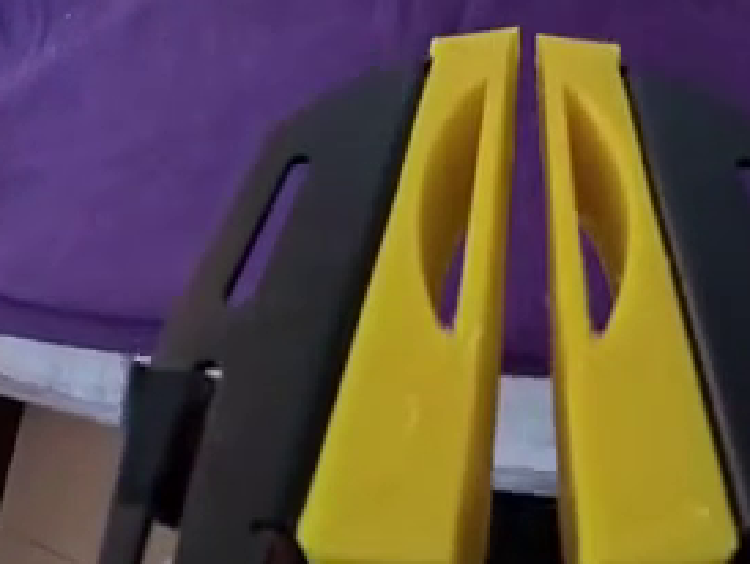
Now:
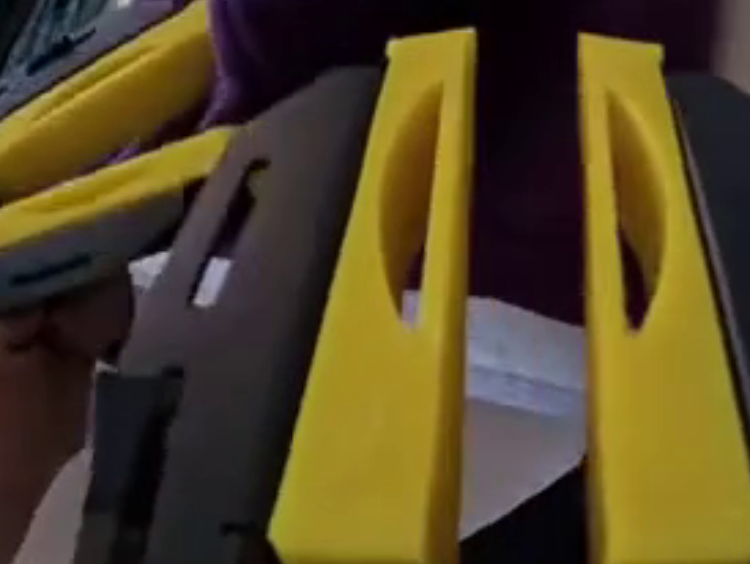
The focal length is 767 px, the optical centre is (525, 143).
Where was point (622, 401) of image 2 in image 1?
moved
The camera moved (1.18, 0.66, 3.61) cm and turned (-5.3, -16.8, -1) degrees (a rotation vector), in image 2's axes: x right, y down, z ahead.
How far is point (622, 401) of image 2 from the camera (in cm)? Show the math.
In image 1: it moved, so can't triangulate
Depth by eye ≈ 7.1 cm
